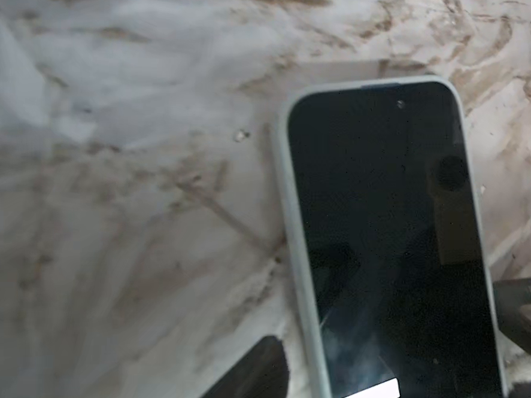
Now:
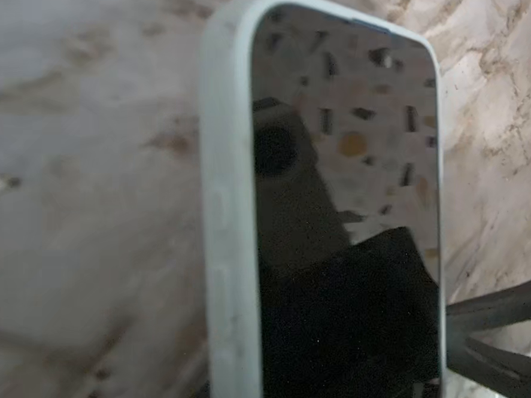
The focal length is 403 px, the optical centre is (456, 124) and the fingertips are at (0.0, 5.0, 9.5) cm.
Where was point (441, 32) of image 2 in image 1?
[493, 62]
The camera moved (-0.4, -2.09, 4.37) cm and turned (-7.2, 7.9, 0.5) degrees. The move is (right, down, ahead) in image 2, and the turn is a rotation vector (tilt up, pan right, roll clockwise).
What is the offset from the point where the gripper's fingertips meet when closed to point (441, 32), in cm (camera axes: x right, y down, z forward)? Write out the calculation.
Match in image 1: (493, 62)
Lens distortion: small
Without the rotation = (493, 62) rotated by (7.2, -7.9, -0.5) degrees = (437, 9)
Parallax in y = 9 - 32 = -23 px
Pixels from centre = 9 - 124 = -115 px
Depth = (focal length * move down - pixels from centre * move ahead) / parallax = (403 * (-2.09) - (-115) * 4.37) / (-23) = (-842.27 - (-502.55)) / (-23) = -339.72 / (-23) = 14.8 cm
Right of the camera ≈ -0.6 cm
Down from the camera ≈ -3.2 cm
Offset = (right, down, depth) - fingertips = (-0.6, -3.2, 14.8) - (0.0, 5.0, 9.5) = (-0.6, -8.2, 5.3) cm
If I closed now, would that point be between the fingertips? no
